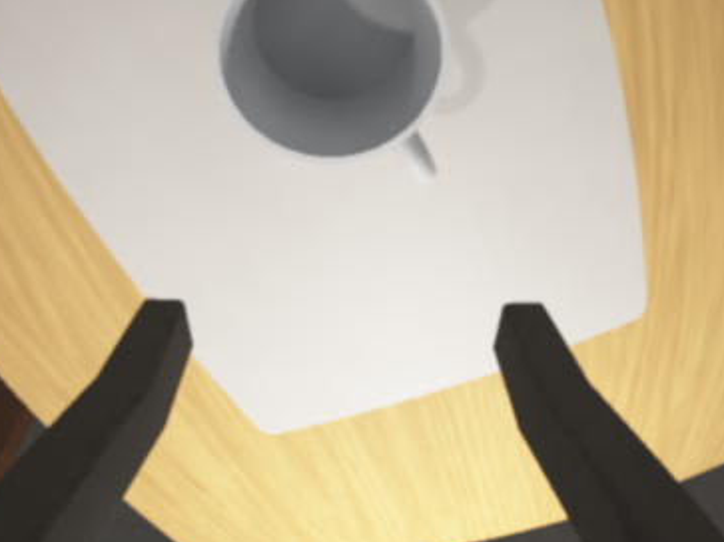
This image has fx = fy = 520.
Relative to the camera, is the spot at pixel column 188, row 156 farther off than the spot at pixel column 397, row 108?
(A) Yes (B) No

A

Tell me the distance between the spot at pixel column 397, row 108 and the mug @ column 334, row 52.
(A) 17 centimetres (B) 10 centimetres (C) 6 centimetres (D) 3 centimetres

C

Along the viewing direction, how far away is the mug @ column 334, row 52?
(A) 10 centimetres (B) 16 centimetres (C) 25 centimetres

C

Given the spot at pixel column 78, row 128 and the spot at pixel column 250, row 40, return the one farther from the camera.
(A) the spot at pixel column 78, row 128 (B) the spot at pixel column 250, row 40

A

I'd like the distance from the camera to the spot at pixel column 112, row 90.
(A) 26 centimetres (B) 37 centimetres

A

